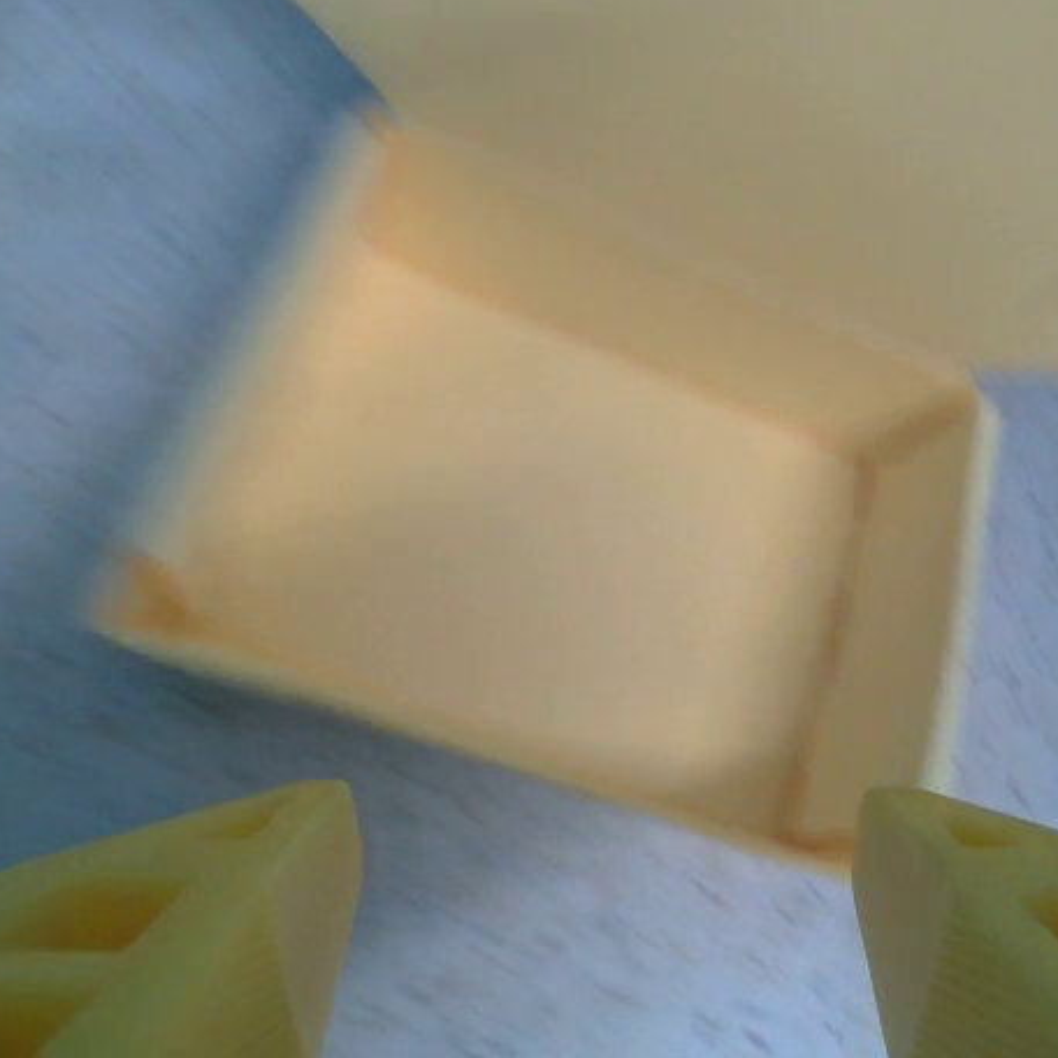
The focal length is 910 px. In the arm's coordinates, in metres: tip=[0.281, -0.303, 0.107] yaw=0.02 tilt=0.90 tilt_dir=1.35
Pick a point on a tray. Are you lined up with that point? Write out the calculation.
Tray: pixel (548, 546)
Going straight down, the gripper lands at: (466, 850)
Offset right in the image ~ 0.014 m
Offset up in the image ~ 0.065 m
Image right, in the arm's axes = (cos(yaw), sin(yaw)) = (cos(0.02), sin(0.02)) = (1.000, 0.020)
Image up, in the arm's axes = (-sin(yaw), cos(yaw)) = (-0.020, 1.000)
Move = offset right * image right + offset up * image up = 0.014 * (1.000, 0.020) + 0.065 * (-0.020, 1.000) = (0.013, 0.065) m
Target = tip + move = (0.281, -0.303) + (0.013, 0.065) = (0.294, -0.238) m
Length of the move = sqrt(0.013**2 + 0.065**2) = 0.066 m
Lined up (within 0.02 m)? 0.066 >= 0.02, so no
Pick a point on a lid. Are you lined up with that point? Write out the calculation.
Lid: pixel (827, 131)
Going straight down, the gripper lands at: (466, 850)
Offset right in the image ~ 0.045 m
Offset up in the image ~ 0.120 m
Image right, in the arm's axes = (cos(yaw), sin(yaw)) = (cos(0.02), sin(0.02)) = (1.000, 0.020)
Image up, in the arm's axes = (-sin(yaw), cos(yaw)) = (-0.020, 1.000)
Move = offset right * image right + offset up * image up = 0.045 * (1.000, 0.020) + 0.120 * (-0.020, 1.000) = (0.043, 0.121) m
Target = tip + move = (0.281, -0.303) + (0.043, 0.121) = (0.324, -0.182) m
Length of the move = sqrt(0.043**2 + 0.121**2) = 0.128 m
Lined up (within 0.02 m)? 0.128 >= 0.02, so no
